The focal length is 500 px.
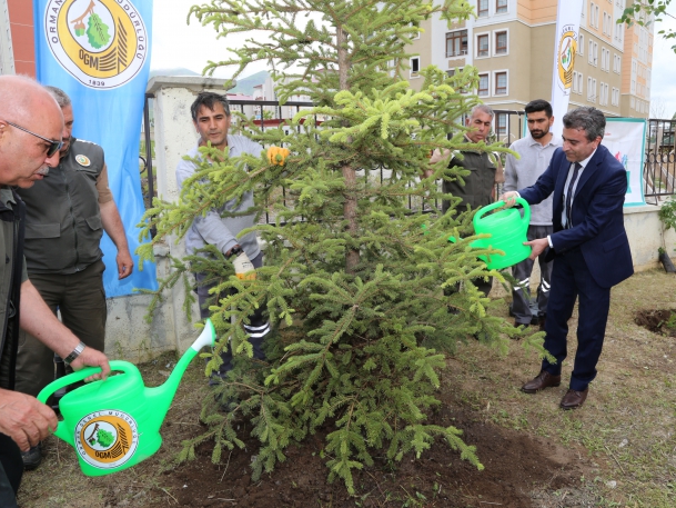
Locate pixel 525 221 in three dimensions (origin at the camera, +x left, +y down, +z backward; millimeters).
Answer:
(-1175, -202, -3118)

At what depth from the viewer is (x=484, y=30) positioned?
3211cm

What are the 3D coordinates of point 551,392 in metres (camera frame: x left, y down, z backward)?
(-1.64, 1.07, -3.83)

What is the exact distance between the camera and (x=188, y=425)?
3.43m

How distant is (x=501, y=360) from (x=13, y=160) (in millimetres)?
3938

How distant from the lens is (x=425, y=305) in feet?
8.48

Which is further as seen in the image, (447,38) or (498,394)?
(447,38)

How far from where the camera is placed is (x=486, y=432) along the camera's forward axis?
3.13 metres

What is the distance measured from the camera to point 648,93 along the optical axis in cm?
5100

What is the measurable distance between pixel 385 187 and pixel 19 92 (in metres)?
1.71

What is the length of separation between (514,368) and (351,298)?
2619mm

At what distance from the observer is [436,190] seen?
2836mm

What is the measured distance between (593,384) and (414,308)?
2342mm

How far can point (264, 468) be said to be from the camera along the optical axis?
2.73 m

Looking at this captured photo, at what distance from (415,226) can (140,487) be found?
6.82 ft

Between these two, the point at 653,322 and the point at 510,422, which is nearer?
the point at 510,422

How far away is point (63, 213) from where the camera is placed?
3.06 m

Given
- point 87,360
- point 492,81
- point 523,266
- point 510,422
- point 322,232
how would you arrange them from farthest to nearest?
1. point 492,81
2. point 523,266
3. point 510,422
4. point 322,232
5. point 87,360

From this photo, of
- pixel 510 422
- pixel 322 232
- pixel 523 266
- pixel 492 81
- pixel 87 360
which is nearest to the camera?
pixel 87 360

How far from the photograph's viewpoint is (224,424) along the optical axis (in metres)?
2.70

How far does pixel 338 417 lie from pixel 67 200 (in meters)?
2.06

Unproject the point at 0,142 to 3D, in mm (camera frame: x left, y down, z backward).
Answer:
(1076, -354, -1637)
